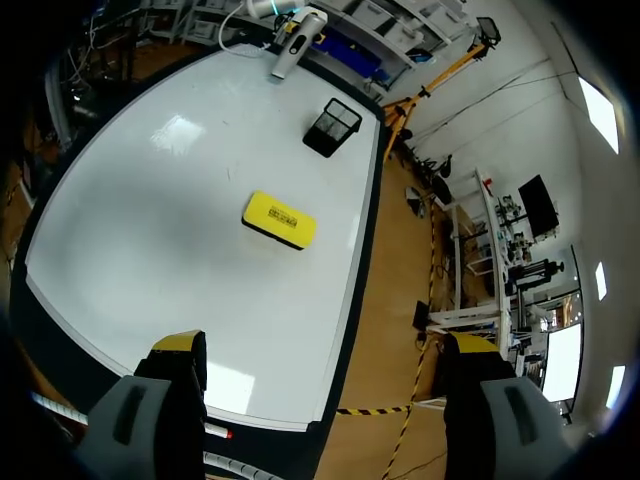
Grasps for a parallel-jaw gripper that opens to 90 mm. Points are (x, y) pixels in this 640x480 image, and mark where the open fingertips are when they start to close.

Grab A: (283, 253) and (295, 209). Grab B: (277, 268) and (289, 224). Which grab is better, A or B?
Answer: A

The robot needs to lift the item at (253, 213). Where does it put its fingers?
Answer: [[270, 250], [280, 198]]

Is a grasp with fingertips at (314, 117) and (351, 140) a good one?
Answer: Yes

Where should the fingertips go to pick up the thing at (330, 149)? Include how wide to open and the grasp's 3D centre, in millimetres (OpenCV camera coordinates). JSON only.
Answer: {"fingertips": [[319, 109], [354, 134]], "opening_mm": 90, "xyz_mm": [24, -252, 381]}

